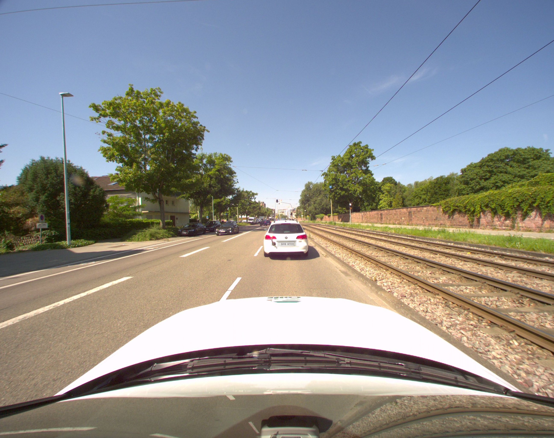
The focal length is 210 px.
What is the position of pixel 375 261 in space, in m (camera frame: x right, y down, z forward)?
(3.14, 1.42, 6.90)

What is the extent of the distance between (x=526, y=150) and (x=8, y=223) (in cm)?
8879

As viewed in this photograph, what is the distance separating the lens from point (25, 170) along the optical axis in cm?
1585

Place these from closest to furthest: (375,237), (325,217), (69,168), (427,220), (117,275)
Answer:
1. (117,275)
2. (375,237)
3. (69,168)
4. (427,220)
5. (325,217)

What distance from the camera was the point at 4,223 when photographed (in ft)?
48.4

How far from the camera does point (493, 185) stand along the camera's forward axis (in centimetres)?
5055

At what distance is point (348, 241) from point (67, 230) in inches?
804

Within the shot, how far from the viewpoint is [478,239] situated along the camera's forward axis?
31.0ft

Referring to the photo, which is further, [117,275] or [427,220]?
[427,220]

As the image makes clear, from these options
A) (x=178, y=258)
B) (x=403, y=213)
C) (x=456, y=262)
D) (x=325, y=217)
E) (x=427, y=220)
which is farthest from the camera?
(x=325, y=217)

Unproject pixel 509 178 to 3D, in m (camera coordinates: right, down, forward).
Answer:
(53.07, -8.90, 48.05)

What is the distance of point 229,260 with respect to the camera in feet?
24.9

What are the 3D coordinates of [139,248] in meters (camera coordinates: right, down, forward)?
(-9.34, 1.97, 13.65)

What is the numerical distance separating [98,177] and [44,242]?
31.4 metres

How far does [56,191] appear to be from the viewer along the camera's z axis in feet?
49.7

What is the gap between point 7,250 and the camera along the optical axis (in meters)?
14.8

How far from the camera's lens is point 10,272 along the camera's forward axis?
775cm

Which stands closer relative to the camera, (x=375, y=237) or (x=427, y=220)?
(x=375, y=237)

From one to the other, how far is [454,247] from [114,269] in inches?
524

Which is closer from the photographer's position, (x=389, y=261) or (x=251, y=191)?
(x=389, y=261)

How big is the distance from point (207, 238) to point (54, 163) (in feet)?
41.0

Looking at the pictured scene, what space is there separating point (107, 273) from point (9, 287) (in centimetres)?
214

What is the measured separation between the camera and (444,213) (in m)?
18.2
